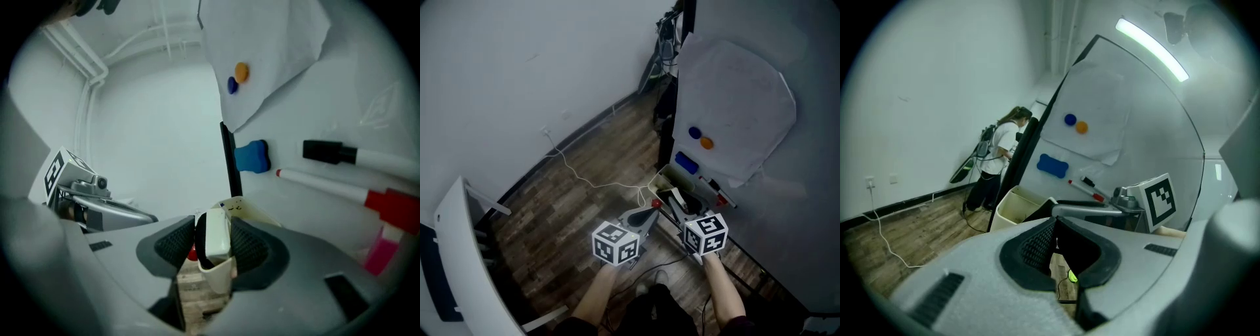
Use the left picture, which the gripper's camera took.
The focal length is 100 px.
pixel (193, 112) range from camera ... 135 centimeters.
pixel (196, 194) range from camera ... 139 centimeters.
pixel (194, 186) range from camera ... 139 centimeters.
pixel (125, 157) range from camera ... 123 centimeters.
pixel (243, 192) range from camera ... 19 centimeters.
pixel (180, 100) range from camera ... 131 centimeters.
